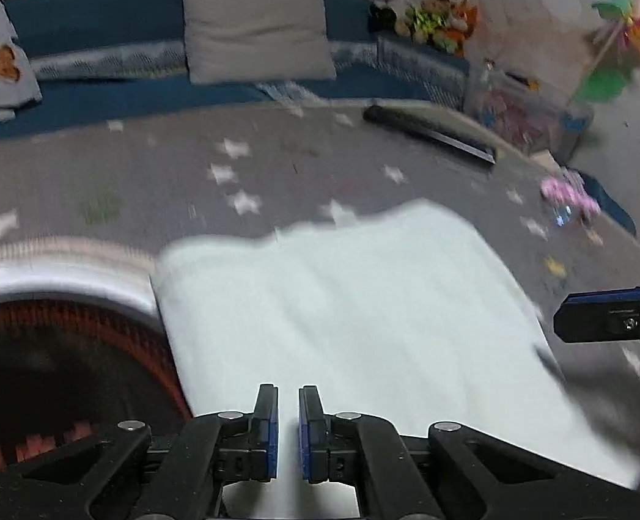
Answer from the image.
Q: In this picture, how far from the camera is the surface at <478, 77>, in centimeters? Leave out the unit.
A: 148
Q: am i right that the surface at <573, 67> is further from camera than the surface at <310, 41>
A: no
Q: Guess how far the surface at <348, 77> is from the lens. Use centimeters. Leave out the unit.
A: 179
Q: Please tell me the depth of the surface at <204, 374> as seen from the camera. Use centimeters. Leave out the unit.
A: 19
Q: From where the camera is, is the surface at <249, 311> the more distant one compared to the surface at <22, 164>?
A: no
